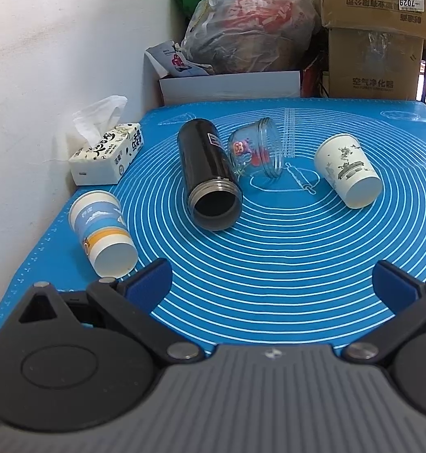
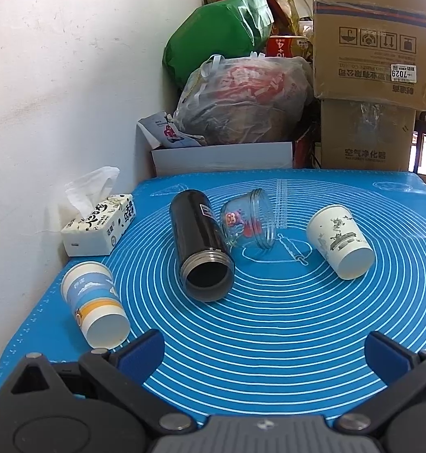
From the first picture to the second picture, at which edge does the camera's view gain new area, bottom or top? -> top
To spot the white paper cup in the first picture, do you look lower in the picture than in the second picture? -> no
